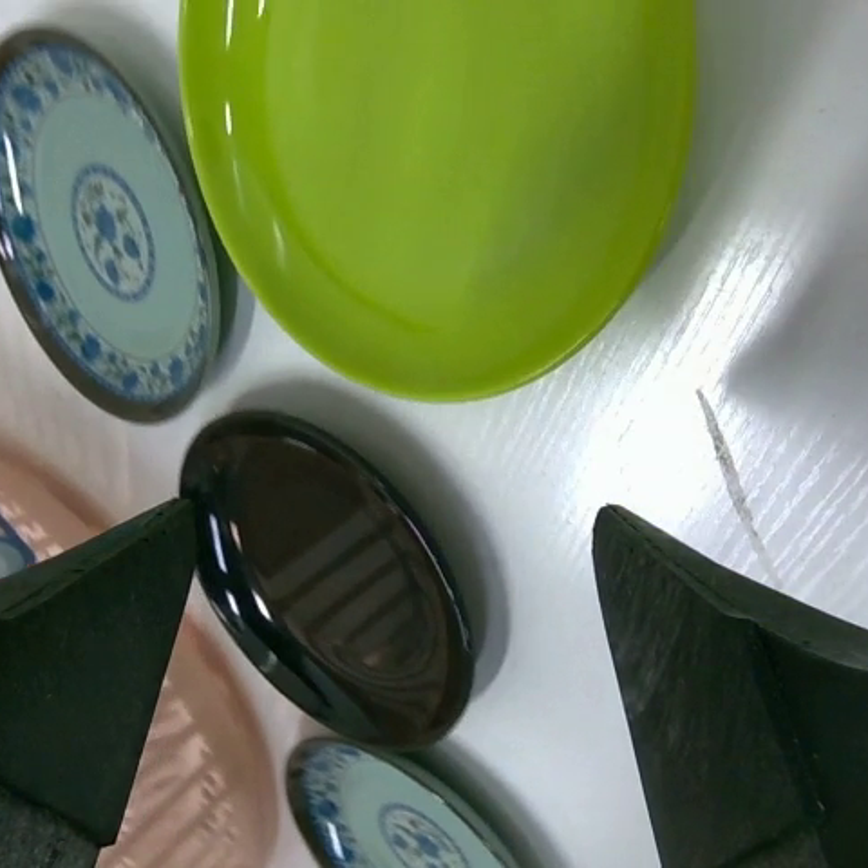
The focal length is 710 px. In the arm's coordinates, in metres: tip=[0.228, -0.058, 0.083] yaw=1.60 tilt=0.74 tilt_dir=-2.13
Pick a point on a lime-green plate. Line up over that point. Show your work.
Lime-green plate: at (442, 179)
Where the gripper would land: (554, 403)
Gap right in the image ≈ -0.036 m
Gap up in the image ≈ 0.057 m
Image right, in the arm's axes = (cos(yaw), sin(yaw)) = (cos(1.60), sin(1.60)) = (-0.029, 1.000)
Image up, in the arm's axes = (-sin(yaw), cos(yaw)) = (-1.000, -0.029)
Move = gap right · image right + gap up · image up = -0.036 · (-0.029, 1.000) + 0.057 · (-1.000, -0.029) = (-0.056, -0.038) m
New position = tip + move = (0.228, -0.058) + (-0.056, -0.038) = (0.172, -0.096) m
Distance to move = √((-0.056)² + (-0.038)²) = 0.068 m
Lined up before the move (within 0.02 m)? 0.068 ≥ 0.02, so no
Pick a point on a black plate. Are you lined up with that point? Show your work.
Black plate: at (324, 577)
Where the gripper would land: (554, 403)
Gap right in the image ≈ -0.090 m
Gap up in the image ≈ -0.100 m
Image right, in the arm's axes = (cos(yaw), sin(yaw)) = (cos(1.60), sin(1.60)) = (-0.029, 1.000)
Image up, in the arm's axes = (-sin(yaw), cos(yaw)) = (-1.000, -0.029)
Move = gap right · image right + gap up · image up = -0.090 · (-0.029, 1.000) + (-0.100) · (-1.000, -0.029) = (0.103, -0.087) m
New position = tip + move = (0.228, -0.058) + (0.103, -0.087) = (0.331, -0.145) m
Distance to move = √(0.103² + (-0.087)²) = 0.135 m
Lined up (within 0.02 m)? 0.135 ≥ 0.02, so no
